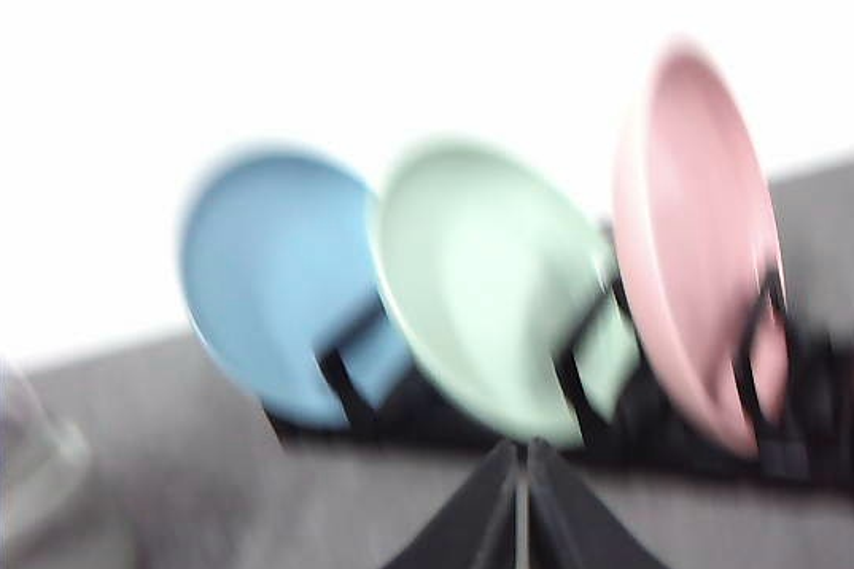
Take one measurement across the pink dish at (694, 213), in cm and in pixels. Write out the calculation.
Actual size ≈ 18.9 cm
Edges: (665, 53), (731, 450)
Size in pixels = √((731 − 665)² + (450 − 53)²) = 402 px
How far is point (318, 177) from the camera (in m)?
0.550
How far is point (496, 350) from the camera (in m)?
0.426
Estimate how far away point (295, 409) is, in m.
0.477
